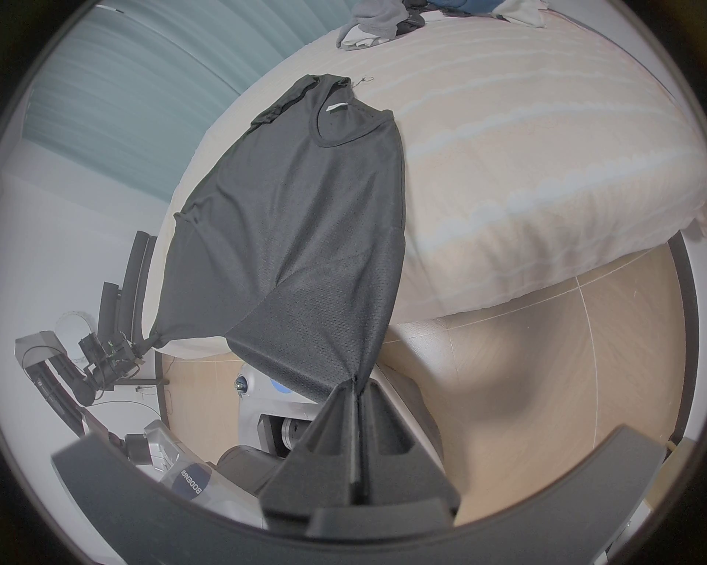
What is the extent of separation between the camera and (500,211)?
10.6 centimetres

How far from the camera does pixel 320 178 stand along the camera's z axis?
16.2cm

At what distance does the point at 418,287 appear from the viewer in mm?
167

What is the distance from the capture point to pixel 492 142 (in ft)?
0.35

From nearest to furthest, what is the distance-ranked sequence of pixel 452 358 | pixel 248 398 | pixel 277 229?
1. pixel 277 229
2. pixel 248 398
3. pixel 452 358

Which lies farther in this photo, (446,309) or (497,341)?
(497,341)

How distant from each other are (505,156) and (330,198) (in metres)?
0.14

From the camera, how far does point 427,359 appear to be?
0.49 metres

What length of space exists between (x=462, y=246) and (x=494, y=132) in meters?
0.10

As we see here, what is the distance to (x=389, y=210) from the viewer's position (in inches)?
5.14

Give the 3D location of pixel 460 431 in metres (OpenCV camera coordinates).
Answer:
(0.308, 0.424, 0.414)

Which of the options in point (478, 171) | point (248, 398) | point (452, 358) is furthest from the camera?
point (452, 358)

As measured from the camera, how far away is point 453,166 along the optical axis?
119 millimetres

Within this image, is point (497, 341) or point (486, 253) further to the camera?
point (497, 341)

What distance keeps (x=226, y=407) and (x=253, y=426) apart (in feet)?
2.30

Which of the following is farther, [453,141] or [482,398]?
[482,398]

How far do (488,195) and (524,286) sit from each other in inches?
4.85

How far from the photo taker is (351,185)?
15.0 cm

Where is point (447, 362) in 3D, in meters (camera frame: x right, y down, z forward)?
(0.254, 0.211, 0.456)

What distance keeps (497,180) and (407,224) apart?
7.4 cm

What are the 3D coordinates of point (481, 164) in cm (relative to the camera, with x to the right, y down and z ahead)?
(9.4, -8.7, 10.9)

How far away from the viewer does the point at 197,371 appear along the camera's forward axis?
101.7cm

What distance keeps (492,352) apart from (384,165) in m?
0.50
